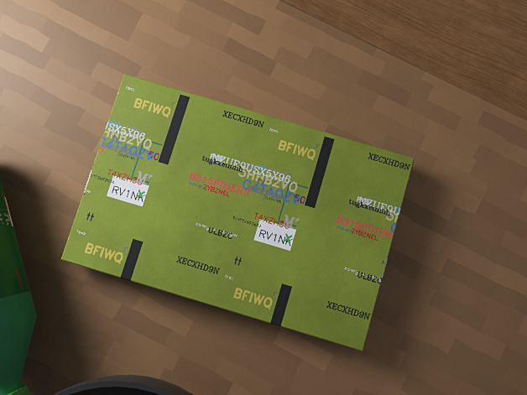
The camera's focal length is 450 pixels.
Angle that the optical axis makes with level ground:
85°
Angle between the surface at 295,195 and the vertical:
90°
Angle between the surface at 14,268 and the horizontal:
84°
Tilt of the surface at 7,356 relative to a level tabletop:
58°
